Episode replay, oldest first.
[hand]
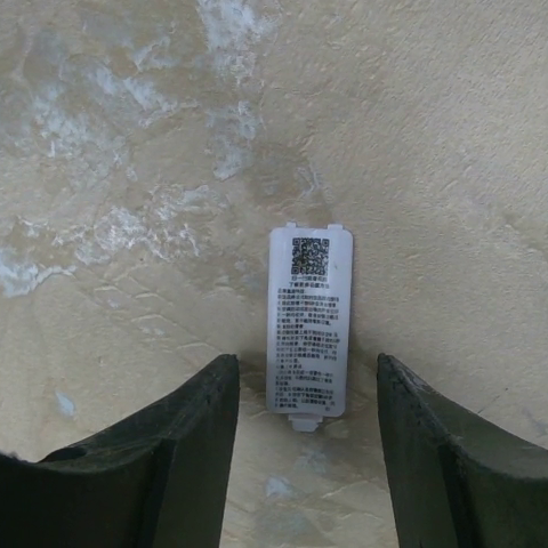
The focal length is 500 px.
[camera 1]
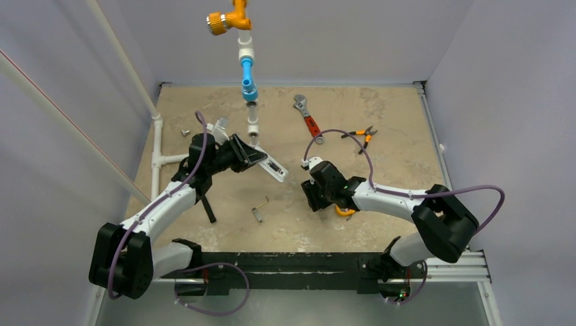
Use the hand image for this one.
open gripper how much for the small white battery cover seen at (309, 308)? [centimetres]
2.5 cm

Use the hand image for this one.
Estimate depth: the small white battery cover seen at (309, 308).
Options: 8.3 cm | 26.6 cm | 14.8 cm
14.8 cm

